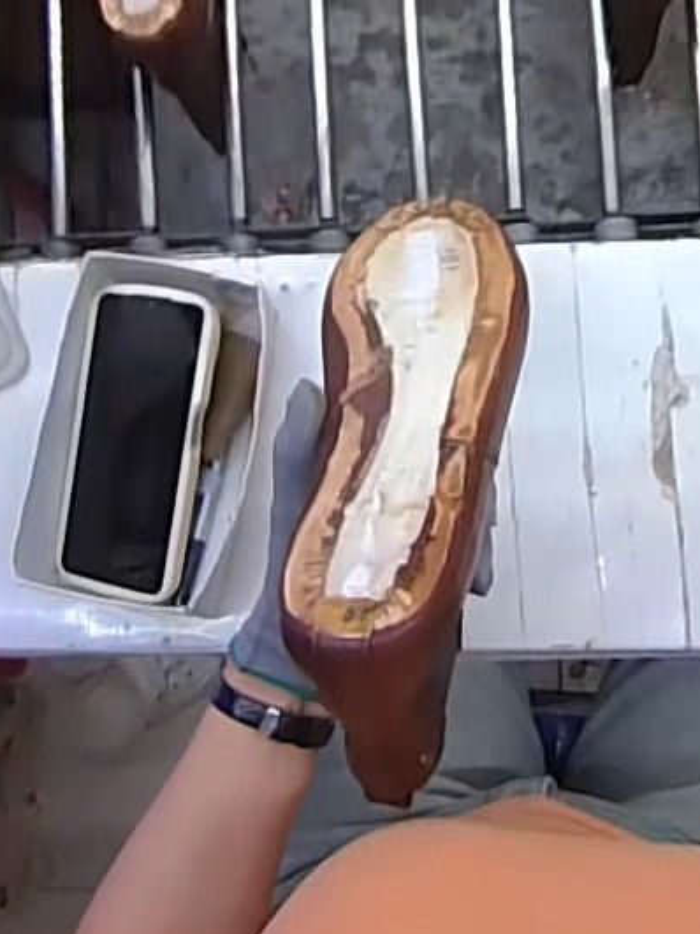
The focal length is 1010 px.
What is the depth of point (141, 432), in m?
0.534
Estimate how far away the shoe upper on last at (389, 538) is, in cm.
39.7
